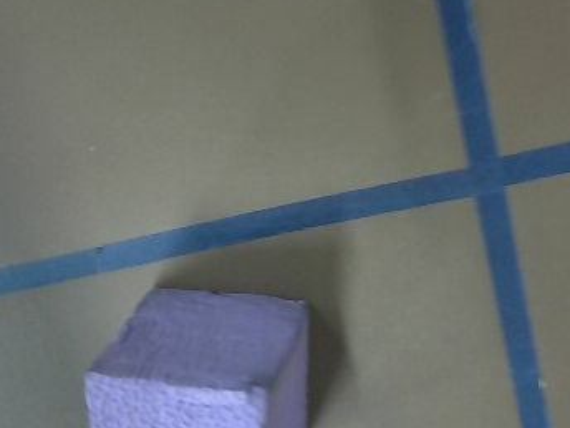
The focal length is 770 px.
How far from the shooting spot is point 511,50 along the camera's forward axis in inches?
9.09

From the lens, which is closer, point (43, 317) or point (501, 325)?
point (501, 325)

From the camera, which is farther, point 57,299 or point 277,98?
point 57,299

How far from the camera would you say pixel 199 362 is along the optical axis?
0.23 meters

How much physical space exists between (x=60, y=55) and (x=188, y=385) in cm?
11.9

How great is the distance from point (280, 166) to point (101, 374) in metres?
0.09

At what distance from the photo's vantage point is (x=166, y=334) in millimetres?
247

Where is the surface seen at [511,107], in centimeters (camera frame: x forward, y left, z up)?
(23.6, -7.1, 3.3)

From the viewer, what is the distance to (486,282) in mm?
255

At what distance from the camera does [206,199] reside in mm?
265

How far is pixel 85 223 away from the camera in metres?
0.28

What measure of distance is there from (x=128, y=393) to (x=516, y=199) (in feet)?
0.44

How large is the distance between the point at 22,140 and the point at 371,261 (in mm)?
129

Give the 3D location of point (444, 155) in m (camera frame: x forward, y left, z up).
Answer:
(0.245, -0.052, 0.019)

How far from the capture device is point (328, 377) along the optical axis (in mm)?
277

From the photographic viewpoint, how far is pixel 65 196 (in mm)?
275

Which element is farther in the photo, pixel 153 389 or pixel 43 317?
pixel 43 317

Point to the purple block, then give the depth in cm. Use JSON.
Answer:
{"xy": [202, 418], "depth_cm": 21.9}
